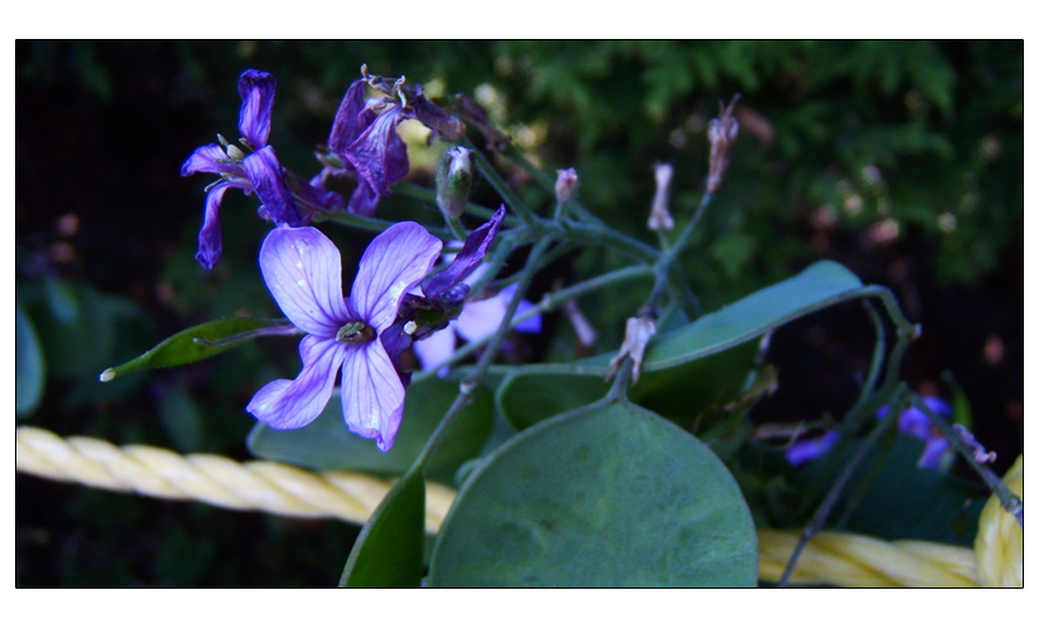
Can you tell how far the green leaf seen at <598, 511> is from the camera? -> Approximately 118 mm.
